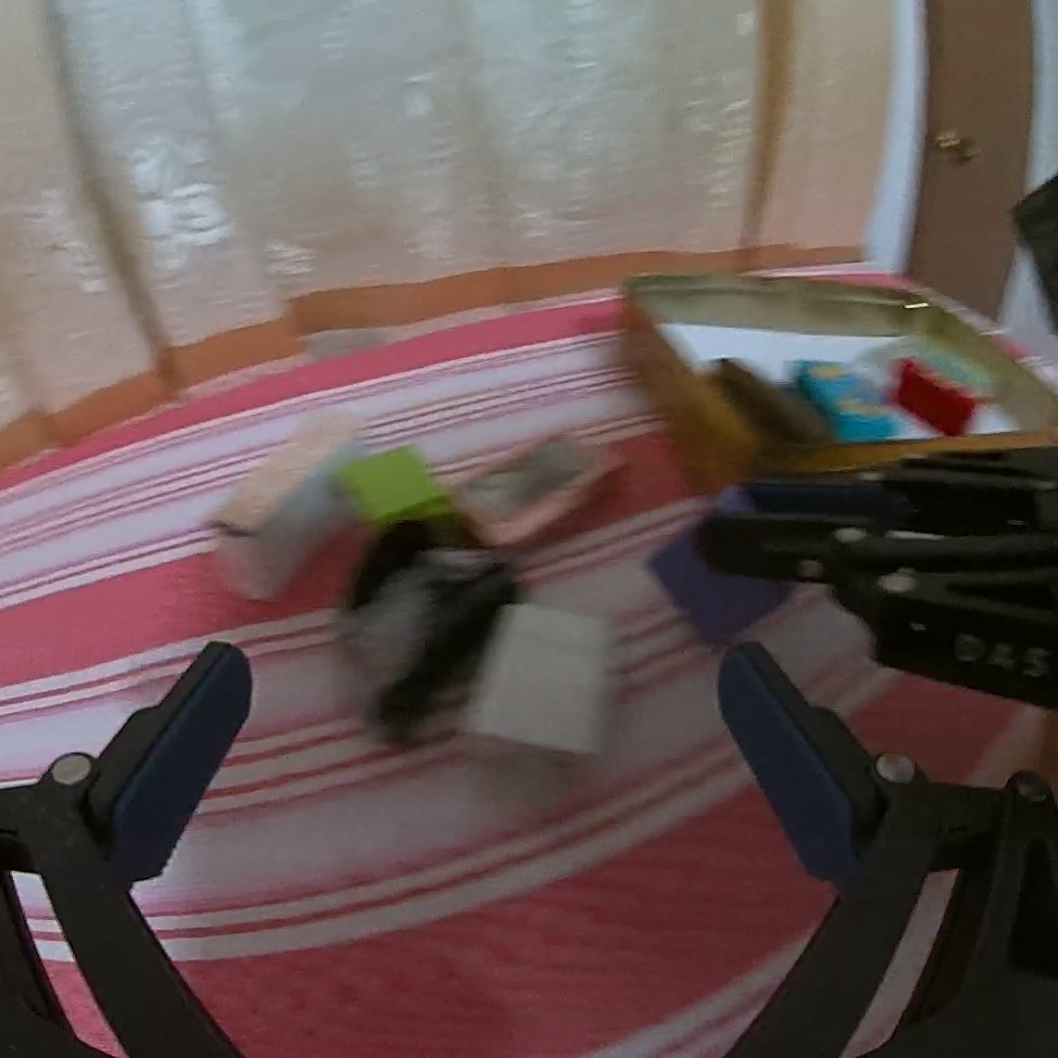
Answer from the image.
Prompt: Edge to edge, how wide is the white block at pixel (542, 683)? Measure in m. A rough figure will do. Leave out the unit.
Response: 0.04

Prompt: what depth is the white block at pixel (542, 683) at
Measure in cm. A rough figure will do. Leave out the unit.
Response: 16

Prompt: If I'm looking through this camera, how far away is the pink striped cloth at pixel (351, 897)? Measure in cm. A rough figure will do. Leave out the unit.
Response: 12

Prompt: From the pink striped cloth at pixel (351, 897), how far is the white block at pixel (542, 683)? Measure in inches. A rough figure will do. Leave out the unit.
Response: 3

